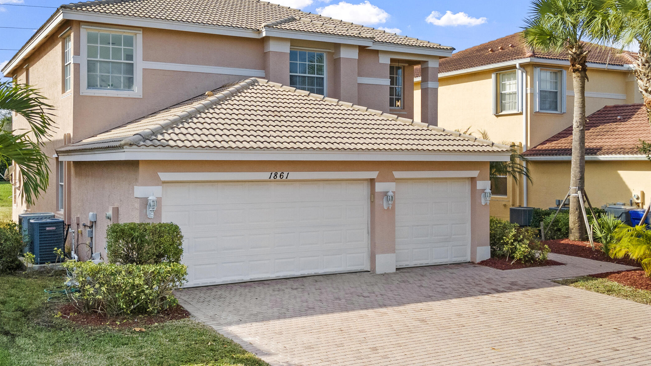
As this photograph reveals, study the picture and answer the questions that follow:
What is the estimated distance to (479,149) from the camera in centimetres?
1506

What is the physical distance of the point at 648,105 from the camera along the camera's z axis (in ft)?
57.8

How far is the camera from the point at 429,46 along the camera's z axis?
64.8 feet

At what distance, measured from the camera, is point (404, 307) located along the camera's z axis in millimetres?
10878

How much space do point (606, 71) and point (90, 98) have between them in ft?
69.8

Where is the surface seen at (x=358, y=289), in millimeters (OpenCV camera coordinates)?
(657, 2146, 12331)

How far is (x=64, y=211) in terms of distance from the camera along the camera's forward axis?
16.8m

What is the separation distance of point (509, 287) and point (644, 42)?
298 inches

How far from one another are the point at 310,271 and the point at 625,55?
19.5m

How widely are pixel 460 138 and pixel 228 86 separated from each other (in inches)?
248

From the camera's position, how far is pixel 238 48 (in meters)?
17.1

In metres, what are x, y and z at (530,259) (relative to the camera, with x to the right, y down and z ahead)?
(5.20, 1.96, 15.76)

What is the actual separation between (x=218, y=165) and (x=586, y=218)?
12128 mm

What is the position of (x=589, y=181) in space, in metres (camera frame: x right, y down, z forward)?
(9.65, -0.05, 22.80)

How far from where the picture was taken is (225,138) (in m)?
12.3

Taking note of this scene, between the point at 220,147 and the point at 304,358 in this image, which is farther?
the point at 220,147

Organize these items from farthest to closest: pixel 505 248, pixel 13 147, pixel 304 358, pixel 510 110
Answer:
pixel 510 110, pixel 505 248, pixel 304 358, pixel 13 147

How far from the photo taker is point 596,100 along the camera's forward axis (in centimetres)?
2633

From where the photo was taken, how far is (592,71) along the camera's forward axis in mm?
25974

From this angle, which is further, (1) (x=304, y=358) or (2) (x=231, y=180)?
(2) (x=231, y=180)

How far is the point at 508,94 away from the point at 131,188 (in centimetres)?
1740

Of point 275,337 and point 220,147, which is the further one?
point 220,147

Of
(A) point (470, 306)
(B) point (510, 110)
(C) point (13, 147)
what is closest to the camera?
(C) point (13, 147)
